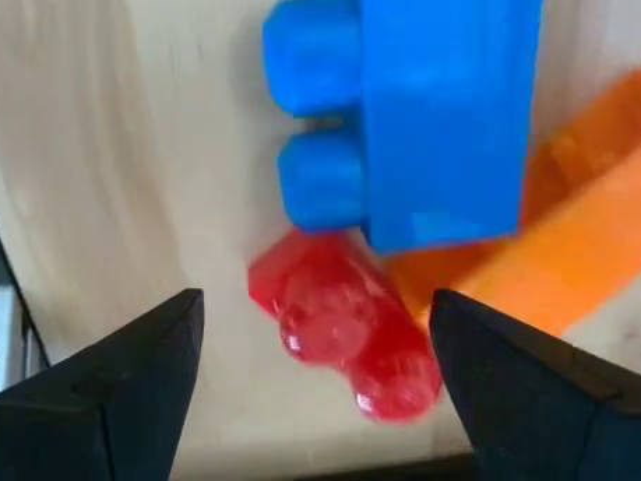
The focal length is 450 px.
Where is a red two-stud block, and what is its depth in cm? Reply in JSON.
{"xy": [349, 332], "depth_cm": 12.0}
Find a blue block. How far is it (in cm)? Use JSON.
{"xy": [400, 53], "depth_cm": 9.6}
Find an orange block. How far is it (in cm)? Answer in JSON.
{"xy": [623, 172], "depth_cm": 11.5}
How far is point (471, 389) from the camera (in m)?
0.09
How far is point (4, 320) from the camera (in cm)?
14.5
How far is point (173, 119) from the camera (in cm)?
12.9
